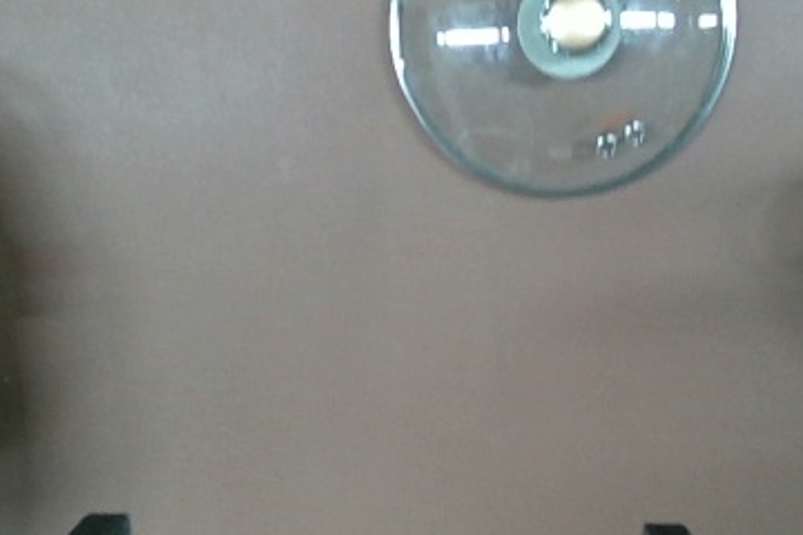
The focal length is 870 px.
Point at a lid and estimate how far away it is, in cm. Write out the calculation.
Pixel: (565, 10)
Edge pixels: (391, 22), (734, 22)
Apparent size = 734 - 391 = 343 px
Physical size ≈ 24.2 cm
Distance from the camera = focal length × physical size / apparent size = 870 × 24.2 / 343 = 61.4 cm
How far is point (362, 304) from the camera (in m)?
0.632
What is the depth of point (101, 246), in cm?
62.5
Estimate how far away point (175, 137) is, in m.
0.615
